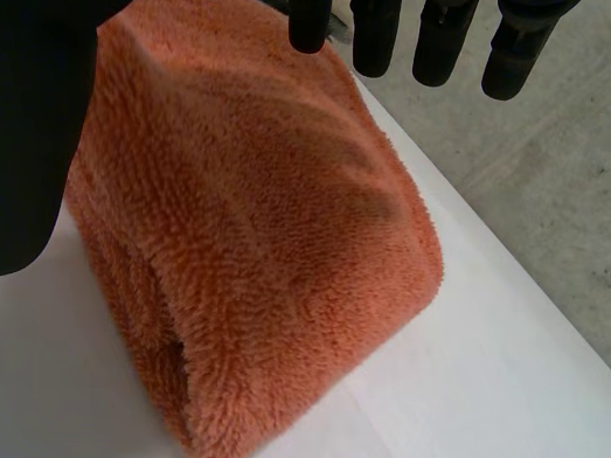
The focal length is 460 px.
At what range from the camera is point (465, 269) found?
421 mm

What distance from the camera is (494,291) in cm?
44.0

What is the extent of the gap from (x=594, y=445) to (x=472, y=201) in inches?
15.91

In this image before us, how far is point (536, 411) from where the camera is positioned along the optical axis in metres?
0.308

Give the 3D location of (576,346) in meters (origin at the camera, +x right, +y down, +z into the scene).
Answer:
(0.314, 0.136, 0.538)

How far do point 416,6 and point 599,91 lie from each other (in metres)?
0.299

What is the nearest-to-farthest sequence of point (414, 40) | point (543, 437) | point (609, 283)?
point (543, 437), point (609, 283), point (414, 40)

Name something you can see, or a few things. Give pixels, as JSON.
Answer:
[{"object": "thick folded towel", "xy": [269, 231]}]

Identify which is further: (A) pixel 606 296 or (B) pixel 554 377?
(A) pixel 606 296

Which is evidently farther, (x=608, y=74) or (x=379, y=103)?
(x=379, y=103)

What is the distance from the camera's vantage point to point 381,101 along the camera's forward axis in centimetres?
76.9

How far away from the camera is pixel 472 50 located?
0.690 m

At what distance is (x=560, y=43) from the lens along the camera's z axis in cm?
62.9

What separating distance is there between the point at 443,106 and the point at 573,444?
522mm

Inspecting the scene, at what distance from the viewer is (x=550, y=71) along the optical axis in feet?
2.084

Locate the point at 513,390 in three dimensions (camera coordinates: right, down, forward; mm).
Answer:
(137, 107, 305)

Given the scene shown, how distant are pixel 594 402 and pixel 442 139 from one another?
419mm

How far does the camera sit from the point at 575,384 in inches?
16.50
